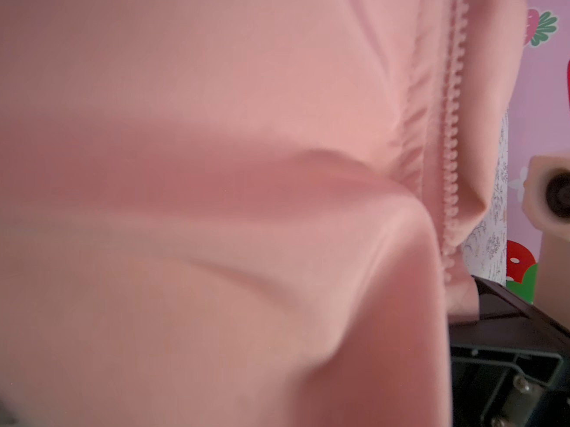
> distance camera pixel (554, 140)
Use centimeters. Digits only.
49.3
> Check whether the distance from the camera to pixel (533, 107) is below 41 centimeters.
No
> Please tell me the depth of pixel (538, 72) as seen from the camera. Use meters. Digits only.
0.512
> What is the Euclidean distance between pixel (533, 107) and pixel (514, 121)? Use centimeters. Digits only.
3.5
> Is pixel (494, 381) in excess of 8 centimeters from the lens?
Yes
